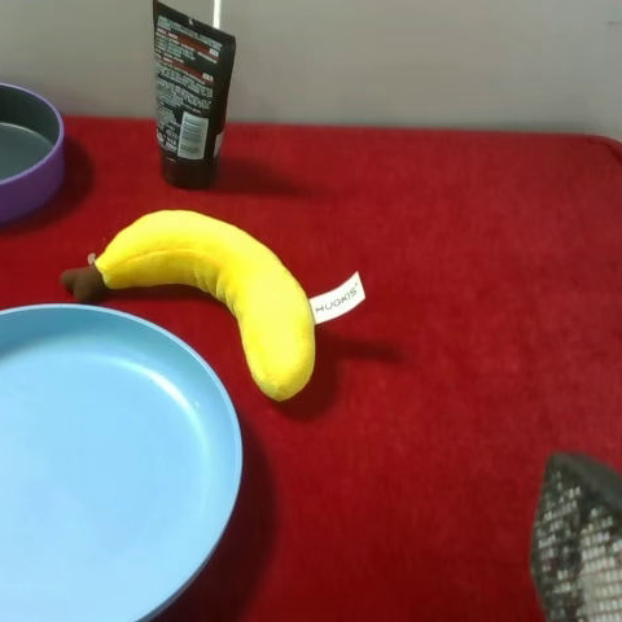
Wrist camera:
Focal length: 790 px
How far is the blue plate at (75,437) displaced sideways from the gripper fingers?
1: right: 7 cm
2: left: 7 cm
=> 2: left: 7 cm
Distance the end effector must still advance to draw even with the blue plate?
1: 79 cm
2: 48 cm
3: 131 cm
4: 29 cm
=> 4: 29 cm
